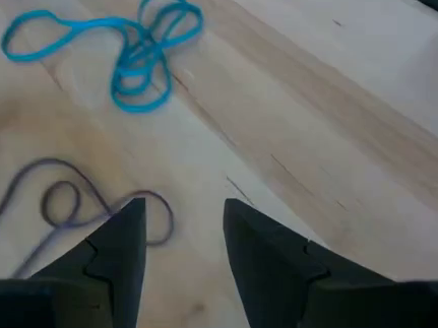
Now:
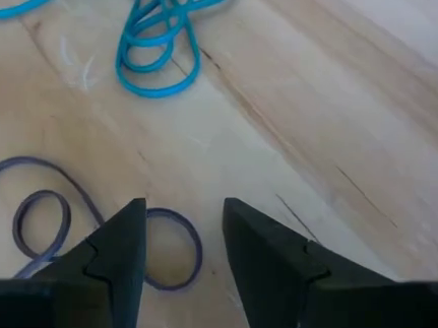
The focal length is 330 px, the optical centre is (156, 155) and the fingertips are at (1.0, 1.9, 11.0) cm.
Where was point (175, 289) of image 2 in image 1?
[156, 245]
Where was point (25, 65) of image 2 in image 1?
[45, 94]
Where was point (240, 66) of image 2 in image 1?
[201, 86]
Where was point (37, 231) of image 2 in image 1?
[56, 209]
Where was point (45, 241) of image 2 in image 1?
[62, 215]
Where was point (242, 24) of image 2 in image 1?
[203, 54]
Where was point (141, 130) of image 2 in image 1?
[130, 136]
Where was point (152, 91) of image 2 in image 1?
[137, 108]
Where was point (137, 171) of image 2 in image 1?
[128, 165]
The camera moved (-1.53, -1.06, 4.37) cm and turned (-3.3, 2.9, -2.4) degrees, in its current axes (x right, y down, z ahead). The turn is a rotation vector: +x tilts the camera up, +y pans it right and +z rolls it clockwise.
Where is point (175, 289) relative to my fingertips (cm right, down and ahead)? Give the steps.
In image 1: (156, 245)
Lens distortion: small
Without the rotation = (156, 245) rotated by (3.3, -2.9, 2.4) degrees = (136, 225)
Parallax in y = 225 − 289 = -64 px
Pixels from centre = 225 − 155 = 70 px
Depth = (focal length × move down − pixels from centre × move ahead) ÷ parallax = (330 × (-1.06) − 70 × 4.37) ÷ (-64) = (-349.8 − 305.9) ÷ (-64) = -655.7 ÷ (-64) = 10.2 cm
Right of the camera = (x − centre x) × depth ÷ focal length = (175 − 156) × 10.2 ÷ 330 = 0.6 cm
Down from the camera = (y − centre y) × depth ÷ focal length = (289 − 155) × 10.2 ÷ 330 = 4.1 cm
From the fingertips = (right, down, depth) − fingertips = (0.6, 4.1, 10.2) − (1.0, 1.9, 11.0) = (-0.4, 2.2, -0.8) cm
Is that point where the fingertips would close? no
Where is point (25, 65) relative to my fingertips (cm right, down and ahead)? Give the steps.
In image 1: (45, 94)
Lens distortion: small
Without the rotation = (45, 94) rotated by (3.3, -2.9, 2.4) degrees = (28, 68)
Parallax in x = 28 − 25 = 3 px, too small to triangulate
Depth by eye ≈ 13.3 cm
Right of the camera = (x − centre x) × depth ÷ focal length = (25 − 156) × 13.3 ÷ 330 = -5.3 cm
Down from the camera = (y − centre y) × depth ÷ focal length = (65 − 155) × 13.3 ÷ 330 = -3.6 cm
From the fingertips = (right, down, depth) − fingertips = (-5.3, -3.6, 13.3) − (1.0, 1.9, 11.0) = (-6.3, -5.5, 2.3) cm
Is that point where the fingertips would close? no
